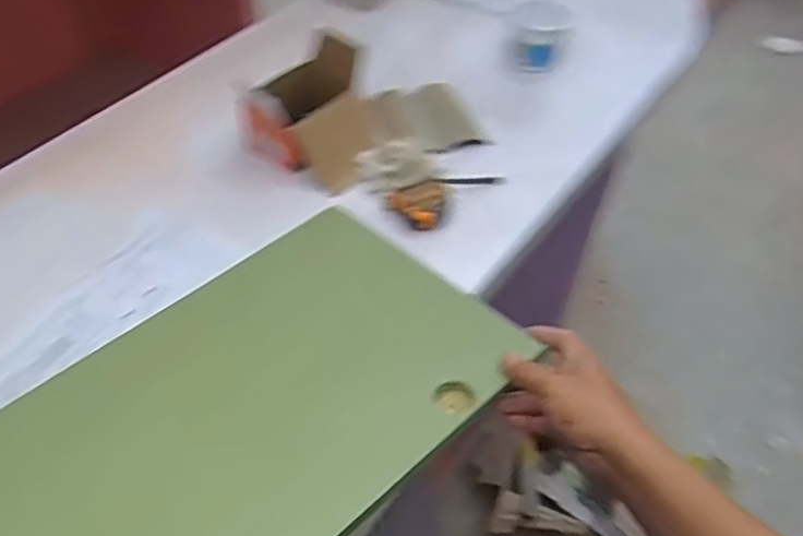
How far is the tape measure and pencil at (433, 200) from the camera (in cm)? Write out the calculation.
Opposite edges: (397, 214), (505, 178)
Real span across the line of sight ≈ 14.6 cm
Span in pixels = √((505 - 397)² + (214 - 178)²) = 114 px
Focal length ≈ 700 px
Depth = focal length × real span / span in pixels = 700 × 14.6 / 114 = 89.6 cm
